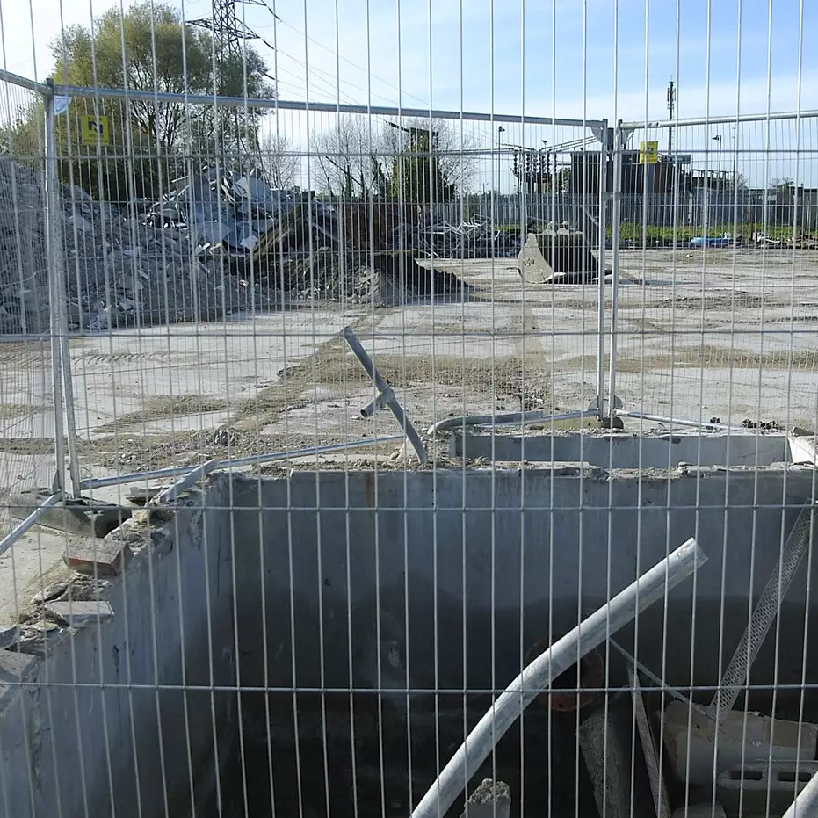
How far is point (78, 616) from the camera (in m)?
4.488
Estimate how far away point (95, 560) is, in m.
4.859
